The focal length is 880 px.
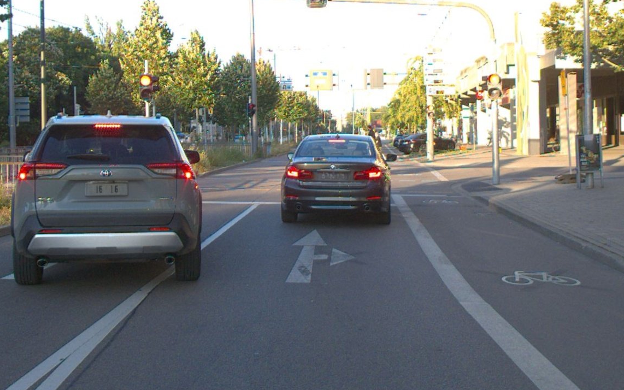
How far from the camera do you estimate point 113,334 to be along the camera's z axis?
6843mm

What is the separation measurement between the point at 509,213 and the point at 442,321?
9.93 m

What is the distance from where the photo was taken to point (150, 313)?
7423 mm

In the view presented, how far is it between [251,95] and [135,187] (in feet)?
176

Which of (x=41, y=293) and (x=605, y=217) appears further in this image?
(x=605, y=217)

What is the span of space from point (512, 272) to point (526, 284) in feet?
2.85

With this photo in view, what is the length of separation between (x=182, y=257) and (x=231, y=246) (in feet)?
9.33

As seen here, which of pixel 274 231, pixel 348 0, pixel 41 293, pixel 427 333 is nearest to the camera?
pixel 427 333

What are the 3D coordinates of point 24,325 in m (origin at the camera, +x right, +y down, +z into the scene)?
(-2.24, 0.97, 6.92)

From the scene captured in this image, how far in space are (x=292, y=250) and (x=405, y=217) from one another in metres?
4.75

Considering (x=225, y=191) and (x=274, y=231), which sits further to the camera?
(x=225, y=191)

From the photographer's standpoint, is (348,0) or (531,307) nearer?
(531,307)

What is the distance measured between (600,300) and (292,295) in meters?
2.79

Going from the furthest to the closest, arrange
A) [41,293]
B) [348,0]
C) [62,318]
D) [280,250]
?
[348,0] → [280,250] → [41,293] → [62,318]

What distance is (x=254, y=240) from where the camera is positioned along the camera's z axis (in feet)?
40.3

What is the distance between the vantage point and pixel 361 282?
8962 millimetres

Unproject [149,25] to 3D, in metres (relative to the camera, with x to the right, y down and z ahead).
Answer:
(-6.58, -6.52, 35.36)

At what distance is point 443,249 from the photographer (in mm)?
11542

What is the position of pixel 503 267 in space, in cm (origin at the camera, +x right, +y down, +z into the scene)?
(213, 77, 996)

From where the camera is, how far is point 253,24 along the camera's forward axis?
2132 inches

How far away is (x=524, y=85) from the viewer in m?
52.0

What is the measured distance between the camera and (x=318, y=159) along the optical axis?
1429 cm

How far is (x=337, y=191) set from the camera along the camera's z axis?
14.2 m
